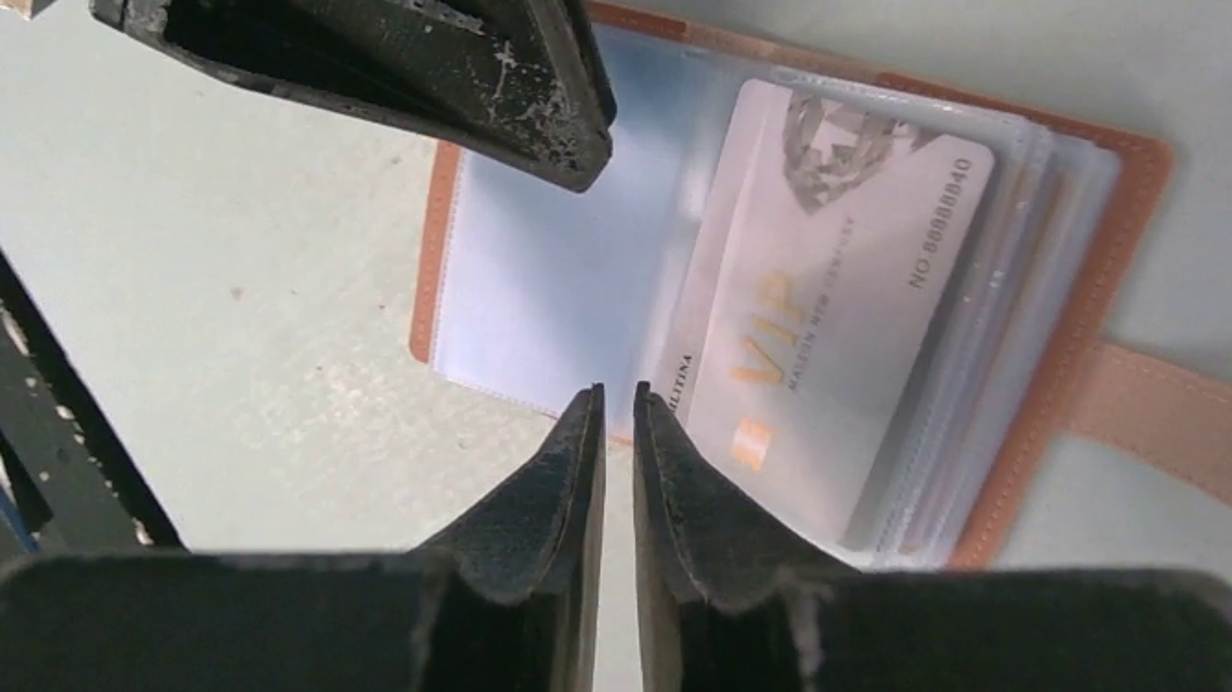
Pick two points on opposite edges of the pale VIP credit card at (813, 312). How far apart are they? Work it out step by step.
Actual span ≈ 5.3 cm
Edge pixels: (689, 271), (920, 347)
Apparent span = √((920 - 689)² + (347 - 271)²) = 243 px
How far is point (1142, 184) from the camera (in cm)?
15.7
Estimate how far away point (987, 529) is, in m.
0.182
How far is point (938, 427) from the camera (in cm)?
15.3
